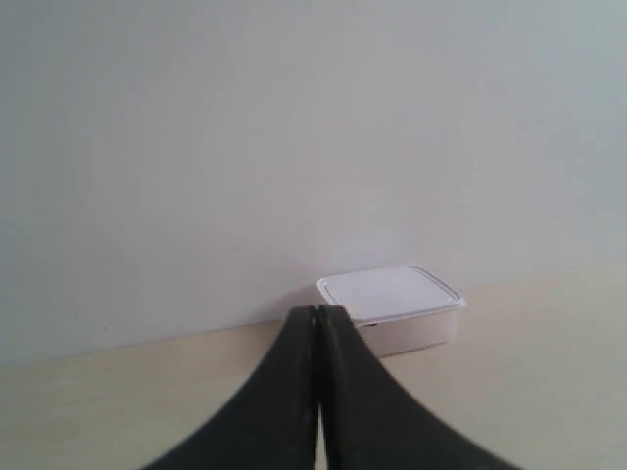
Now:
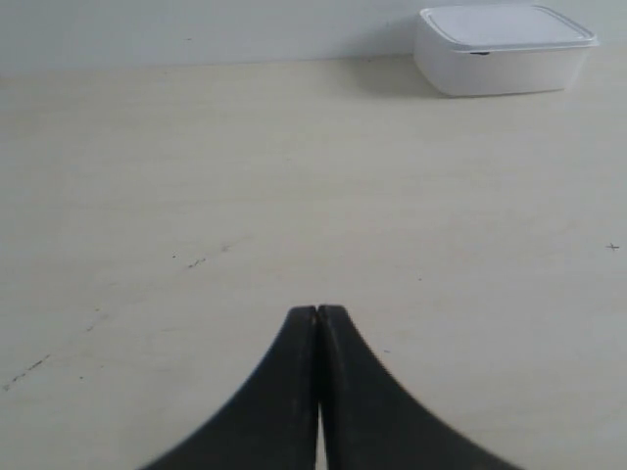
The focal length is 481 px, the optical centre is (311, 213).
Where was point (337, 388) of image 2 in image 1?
on the gripper
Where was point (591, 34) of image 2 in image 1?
[458, 296]
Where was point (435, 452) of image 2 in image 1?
on the gripper
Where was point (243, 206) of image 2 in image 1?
out of view
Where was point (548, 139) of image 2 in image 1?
[440, 404]
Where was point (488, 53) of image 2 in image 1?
[376, 324]
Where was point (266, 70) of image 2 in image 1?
[181, 347]
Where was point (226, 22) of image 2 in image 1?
[142, 308]
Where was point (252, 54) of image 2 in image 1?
[167, 331]
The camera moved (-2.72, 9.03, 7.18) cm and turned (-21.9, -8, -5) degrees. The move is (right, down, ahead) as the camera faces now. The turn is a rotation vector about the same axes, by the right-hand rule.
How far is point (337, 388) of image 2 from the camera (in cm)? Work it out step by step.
Match in image 1: it moves with the camera, so can't triangulate
Estimated depth ≈ 8.0 cm
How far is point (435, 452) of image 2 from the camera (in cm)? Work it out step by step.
Match in image 1: it moves with the camera, so can't triangulate
Estimated depth ≈ 6.1 cm
